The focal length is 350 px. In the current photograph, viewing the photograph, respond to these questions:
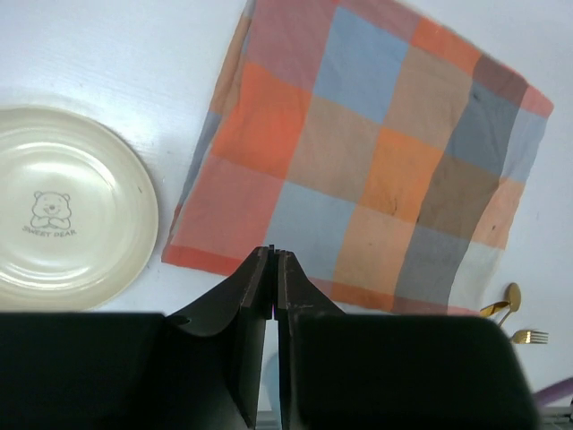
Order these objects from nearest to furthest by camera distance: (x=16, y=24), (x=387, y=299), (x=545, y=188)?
1. (x=16, y=24)
2. (x=387, y=299)
3. (x=545, y=188)

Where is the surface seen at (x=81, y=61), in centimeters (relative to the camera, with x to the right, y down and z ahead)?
(-19.3, -14.7, 32.7)

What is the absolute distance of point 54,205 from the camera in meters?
0.339

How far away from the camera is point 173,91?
0.357m

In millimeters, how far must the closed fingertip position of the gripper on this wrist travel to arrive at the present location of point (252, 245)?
260

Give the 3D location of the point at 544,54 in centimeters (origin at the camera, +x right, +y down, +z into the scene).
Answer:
(37.8, -24.0, 50.9)

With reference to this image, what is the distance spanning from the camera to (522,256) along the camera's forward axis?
0.564 meters

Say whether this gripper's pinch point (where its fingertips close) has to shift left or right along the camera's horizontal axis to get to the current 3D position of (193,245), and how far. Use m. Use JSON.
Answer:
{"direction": "left", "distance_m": 0.095}

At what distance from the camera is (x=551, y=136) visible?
0.540m

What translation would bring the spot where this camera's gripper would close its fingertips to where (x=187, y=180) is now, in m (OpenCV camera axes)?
(-0.099, -0.057, 0.225)

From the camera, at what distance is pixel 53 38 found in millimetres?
317

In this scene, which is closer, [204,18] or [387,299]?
[204,18]

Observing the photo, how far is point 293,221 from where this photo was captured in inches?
16.54

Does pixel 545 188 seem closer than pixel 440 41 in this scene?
No

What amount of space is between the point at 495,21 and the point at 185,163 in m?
0.453

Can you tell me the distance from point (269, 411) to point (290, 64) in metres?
0.428

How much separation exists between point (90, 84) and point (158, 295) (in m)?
0.223

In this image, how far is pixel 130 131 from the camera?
351 millimetres

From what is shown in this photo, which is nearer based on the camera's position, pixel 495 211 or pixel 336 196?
pixel 336 196

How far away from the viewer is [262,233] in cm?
40.9

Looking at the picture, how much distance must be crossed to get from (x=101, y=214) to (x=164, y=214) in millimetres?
61

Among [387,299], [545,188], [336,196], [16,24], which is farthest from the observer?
[545,188]

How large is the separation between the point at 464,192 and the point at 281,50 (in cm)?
31.6

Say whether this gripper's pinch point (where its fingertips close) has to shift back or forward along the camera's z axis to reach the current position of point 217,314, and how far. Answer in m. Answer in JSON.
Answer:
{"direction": "back", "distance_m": 0.070}

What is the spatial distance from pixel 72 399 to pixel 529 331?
73.8cm

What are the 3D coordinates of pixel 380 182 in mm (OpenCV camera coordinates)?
(120, -46, 449)

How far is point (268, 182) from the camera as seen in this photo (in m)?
0.400
